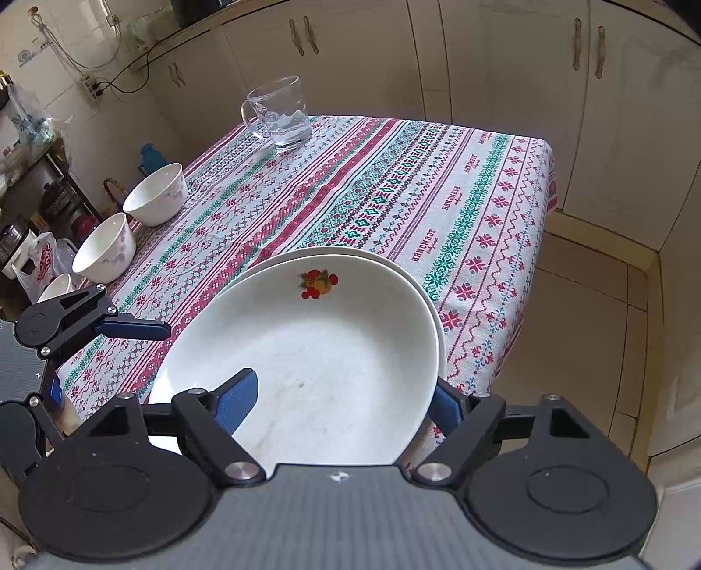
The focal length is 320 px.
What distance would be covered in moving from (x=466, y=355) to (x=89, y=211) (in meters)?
1.771

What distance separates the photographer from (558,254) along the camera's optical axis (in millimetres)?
852

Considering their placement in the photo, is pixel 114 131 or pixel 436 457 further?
pixel 114 131

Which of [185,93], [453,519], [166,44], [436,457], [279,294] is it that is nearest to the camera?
[453,519]

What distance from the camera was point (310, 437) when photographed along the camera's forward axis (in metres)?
0.150

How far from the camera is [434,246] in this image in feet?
0.882

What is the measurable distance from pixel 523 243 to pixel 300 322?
20.0cm

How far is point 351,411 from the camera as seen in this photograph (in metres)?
0.153

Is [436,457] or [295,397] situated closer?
[436,457]

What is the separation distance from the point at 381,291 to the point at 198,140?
1858 millimetres

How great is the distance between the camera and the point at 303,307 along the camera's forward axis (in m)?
0.197

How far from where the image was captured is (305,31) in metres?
0.778

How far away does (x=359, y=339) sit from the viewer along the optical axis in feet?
0.573

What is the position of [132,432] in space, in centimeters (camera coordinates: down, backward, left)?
(3.2, -6.3, 5.1)

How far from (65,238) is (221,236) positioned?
1.545 m

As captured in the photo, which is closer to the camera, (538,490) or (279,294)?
(538,490)

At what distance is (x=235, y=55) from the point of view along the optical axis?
38.21 inches

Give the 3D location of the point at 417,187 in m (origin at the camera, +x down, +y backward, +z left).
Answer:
(-0.119, -0.322, -0.082)

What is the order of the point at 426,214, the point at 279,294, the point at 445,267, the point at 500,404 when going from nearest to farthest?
1. the point at 500,404
2. the point at 279,294
3. the point at 445,267
4. the point at 426,214

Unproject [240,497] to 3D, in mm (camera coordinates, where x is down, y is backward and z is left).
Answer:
(33, -47, 17)

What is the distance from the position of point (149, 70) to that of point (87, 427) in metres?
1.985

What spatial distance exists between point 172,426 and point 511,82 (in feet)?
3.090

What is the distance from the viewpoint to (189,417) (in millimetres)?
79
